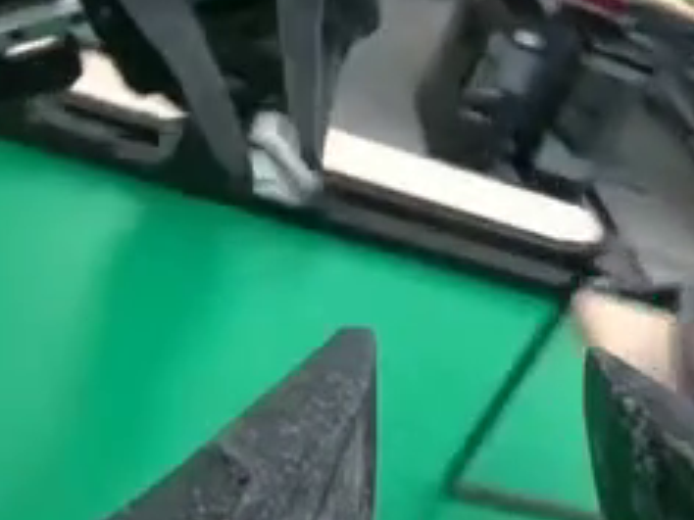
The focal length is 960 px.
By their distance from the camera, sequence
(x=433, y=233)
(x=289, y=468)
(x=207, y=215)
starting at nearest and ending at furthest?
(x=289, y=468), (x=207, y=215), (x=433, y=233)

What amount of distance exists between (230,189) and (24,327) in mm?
207

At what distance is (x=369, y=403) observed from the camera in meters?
0.093

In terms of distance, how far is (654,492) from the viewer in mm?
84

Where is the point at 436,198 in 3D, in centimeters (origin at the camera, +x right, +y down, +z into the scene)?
(7.2, -5.0, 76.5)

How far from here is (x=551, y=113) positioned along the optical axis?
2.910 metres

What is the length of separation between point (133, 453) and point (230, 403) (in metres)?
0.067

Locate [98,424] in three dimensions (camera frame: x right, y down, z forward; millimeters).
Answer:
(-119, 78, 466)

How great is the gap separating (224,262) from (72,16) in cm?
30.3

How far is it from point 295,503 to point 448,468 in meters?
0.473

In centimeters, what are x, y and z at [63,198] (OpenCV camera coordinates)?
(-17.7, -3.9, 59.8)

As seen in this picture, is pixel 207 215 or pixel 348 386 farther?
pixel 207 215

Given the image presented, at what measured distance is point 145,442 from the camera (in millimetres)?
467

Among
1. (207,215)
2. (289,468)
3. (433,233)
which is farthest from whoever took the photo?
(433,233)

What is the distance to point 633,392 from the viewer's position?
88 millimetres

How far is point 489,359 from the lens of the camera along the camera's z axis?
2.073 feet

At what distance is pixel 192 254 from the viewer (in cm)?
60.4

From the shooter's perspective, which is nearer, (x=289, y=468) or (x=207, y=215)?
(x=289, y=468)

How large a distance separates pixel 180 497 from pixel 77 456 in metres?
0.400

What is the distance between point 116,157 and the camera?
2.118 feet

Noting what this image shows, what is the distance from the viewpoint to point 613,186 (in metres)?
3.196

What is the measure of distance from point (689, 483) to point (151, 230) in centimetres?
55.2
